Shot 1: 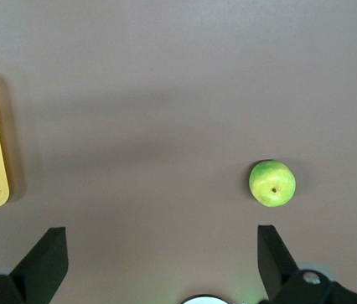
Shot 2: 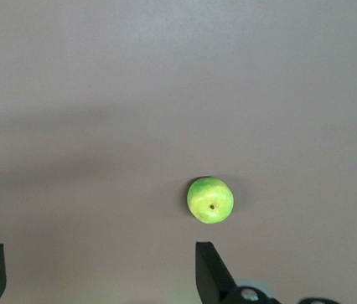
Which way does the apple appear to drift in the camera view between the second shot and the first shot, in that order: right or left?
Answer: right
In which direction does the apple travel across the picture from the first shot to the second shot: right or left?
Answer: left
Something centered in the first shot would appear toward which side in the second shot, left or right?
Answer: left
